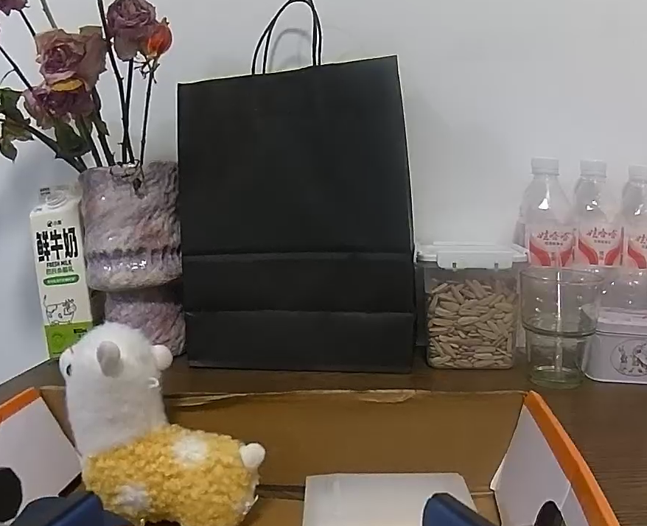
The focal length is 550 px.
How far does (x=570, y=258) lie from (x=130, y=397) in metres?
0.493

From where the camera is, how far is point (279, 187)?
1.899 ft

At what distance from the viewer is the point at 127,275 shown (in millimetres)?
611

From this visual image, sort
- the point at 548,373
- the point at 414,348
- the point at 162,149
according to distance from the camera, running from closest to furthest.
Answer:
the point at 548,373
the point at 414,348
the point at 162,149

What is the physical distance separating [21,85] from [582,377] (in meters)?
0.859

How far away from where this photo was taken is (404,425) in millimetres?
311

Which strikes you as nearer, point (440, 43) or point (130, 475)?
point (130, 475)

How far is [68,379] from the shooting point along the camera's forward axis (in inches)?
11.12

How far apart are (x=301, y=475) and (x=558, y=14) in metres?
0.609

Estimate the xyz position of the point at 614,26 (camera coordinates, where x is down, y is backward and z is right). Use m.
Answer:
(-0.314, -0.578, 0.367)

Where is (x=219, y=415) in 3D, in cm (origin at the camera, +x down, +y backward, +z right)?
(9.5, -32.8, -6.4)

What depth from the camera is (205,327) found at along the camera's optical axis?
608 millimetres

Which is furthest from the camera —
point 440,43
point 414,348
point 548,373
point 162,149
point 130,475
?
point 162,149

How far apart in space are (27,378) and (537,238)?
623 mm

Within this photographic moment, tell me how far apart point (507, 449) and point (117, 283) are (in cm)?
47.0

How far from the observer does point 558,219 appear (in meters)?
0.590

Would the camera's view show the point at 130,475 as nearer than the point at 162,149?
Yes

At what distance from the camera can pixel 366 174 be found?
21.86 inches

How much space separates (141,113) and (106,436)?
48.2cm

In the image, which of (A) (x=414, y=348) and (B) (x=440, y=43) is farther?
(B) (x=440, y=43)

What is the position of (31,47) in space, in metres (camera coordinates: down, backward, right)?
(-0.359, -0.724, -0.435)

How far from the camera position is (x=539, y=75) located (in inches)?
23.97

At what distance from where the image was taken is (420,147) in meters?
0.651
